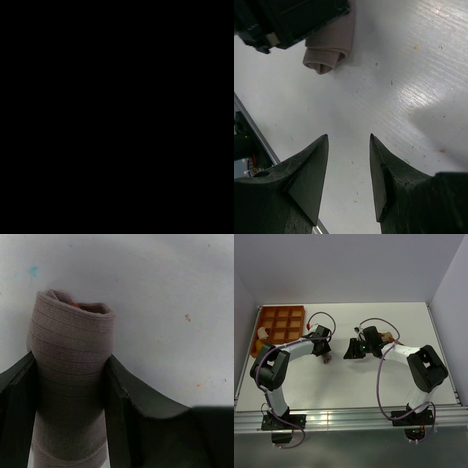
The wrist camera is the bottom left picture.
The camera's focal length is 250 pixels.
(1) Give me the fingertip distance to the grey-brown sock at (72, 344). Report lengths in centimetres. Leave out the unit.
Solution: 3.2
